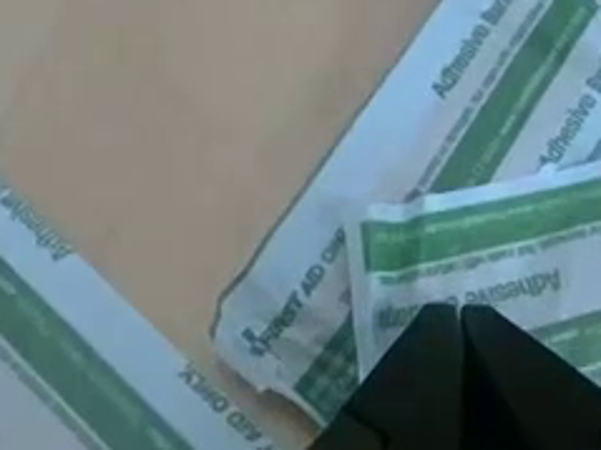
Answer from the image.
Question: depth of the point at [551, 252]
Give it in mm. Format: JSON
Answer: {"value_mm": 106}

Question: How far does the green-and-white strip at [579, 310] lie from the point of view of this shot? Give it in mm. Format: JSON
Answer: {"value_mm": 104}

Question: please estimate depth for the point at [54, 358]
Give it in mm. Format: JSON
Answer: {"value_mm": 106}

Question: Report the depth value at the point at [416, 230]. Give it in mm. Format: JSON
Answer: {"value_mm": 109}

